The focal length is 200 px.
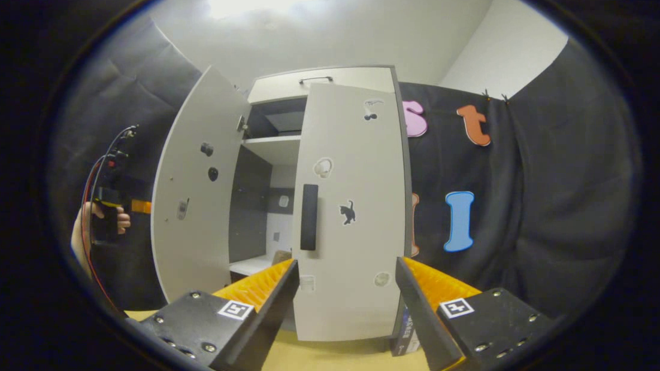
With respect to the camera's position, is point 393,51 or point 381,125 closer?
point 381,125

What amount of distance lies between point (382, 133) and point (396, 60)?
202.1cm

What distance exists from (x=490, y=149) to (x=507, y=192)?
0.910ft

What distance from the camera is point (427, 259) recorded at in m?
0.706

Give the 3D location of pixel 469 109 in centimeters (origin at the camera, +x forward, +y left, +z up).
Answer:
(78.4, -77.2, 48.4)

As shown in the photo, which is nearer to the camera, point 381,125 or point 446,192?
point 381,125

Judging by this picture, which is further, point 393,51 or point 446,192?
point 393,51

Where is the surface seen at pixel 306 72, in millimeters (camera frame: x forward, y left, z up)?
(596, 96, 473)

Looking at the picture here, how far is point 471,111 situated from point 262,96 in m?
1.053

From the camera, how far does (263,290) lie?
9.7 centimetres

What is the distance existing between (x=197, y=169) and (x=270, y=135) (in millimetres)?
414

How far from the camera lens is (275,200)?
31.12 inches

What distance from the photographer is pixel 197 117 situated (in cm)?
36.1

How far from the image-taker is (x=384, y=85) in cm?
53.1

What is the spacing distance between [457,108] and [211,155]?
44.92 inches

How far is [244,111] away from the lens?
1.824ft

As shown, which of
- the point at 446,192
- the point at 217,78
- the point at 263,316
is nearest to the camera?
the point at 263,316

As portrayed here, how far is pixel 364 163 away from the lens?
16.68 inches

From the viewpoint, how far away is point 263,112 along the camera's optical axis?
65.9 cm

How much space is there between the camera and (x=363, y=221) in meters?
0.398

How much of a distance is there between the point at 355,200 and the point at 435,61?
238.2 cm

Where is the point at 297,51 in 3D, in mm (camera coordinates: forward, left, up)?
(1456, 367, 1515)

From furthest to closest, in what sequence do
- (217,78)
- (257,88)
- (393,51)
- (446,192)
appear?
(393,51), (446,192), (257,88), (217,78)
